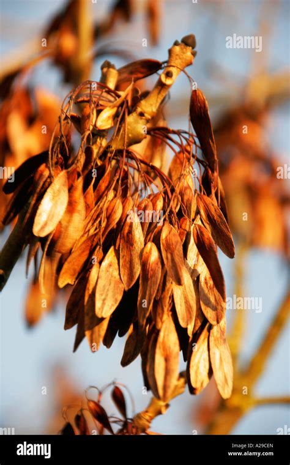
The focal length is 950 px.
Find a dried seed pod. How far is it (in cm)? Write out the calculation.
Pixel: (164, 361)
Opposite edges: (161, 399), (169, 316)
Size in pixels = sqrt((169 - 161)^2 + (399 - 316)^2) = 83 px
Physical size: about 3.6 cm
Depth = focal length * physical size / size in pixels = 950 * 3.6 / 83 = 41.2 cm
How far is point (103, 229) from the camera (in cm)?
43.0
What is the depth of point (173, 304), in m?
0.41
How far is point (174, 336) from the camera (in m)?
0.41
